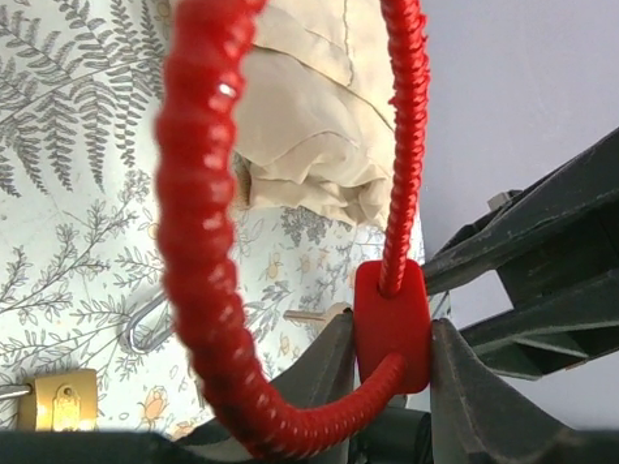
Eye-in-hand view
Between point (617, 37) and point (99, 373), the one lying at greater depth is point (617, 37).
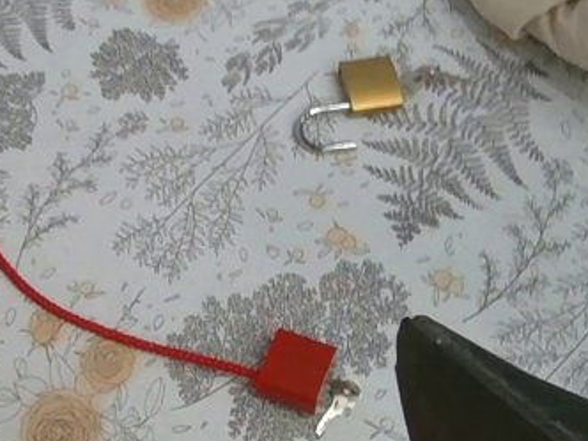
Between point (487, 376) and point (535, 126), the one lying at greater depth is point (535, 126).
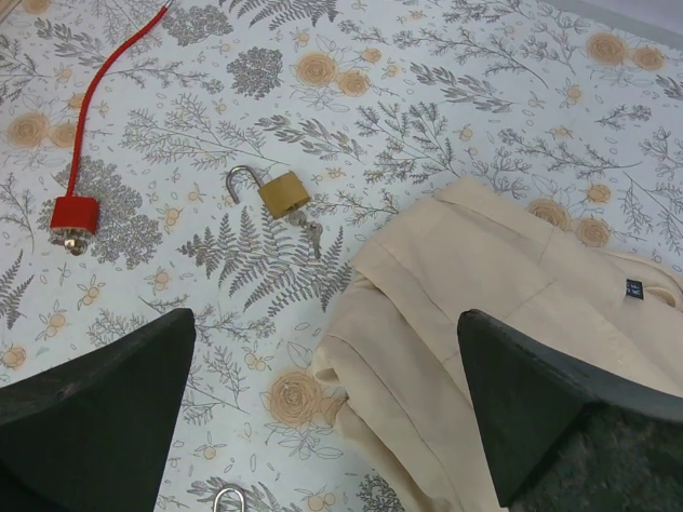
Between point (645, 231) and point (42, 419), the one lying at greater depth is point (645, 231).
